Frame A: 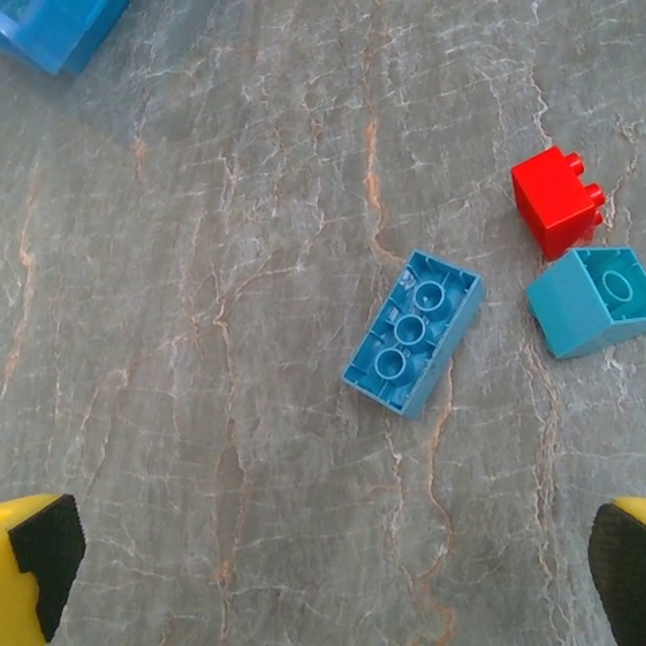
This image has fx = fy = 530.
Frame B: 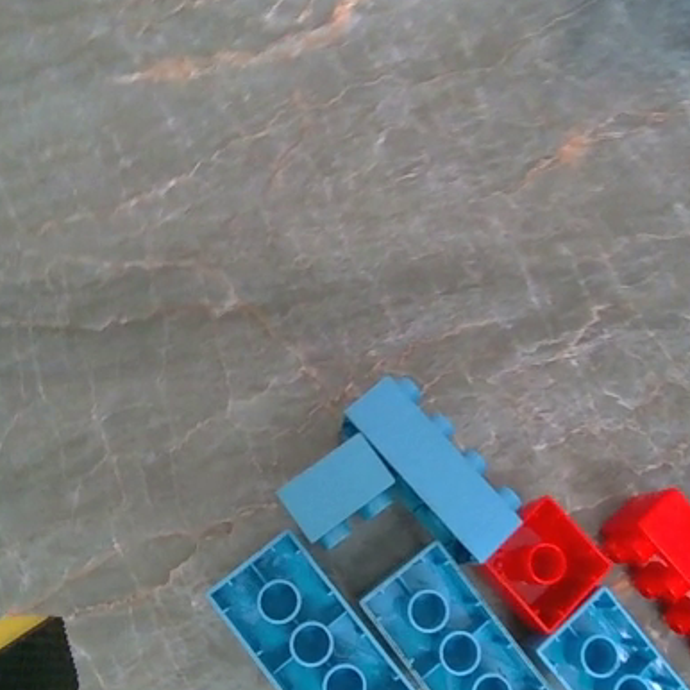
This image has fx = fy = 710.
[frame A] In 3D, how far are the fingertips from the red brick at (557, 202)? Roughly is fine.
6 in
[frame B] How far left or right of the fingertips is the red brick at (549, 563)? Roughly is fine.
Right 2 in
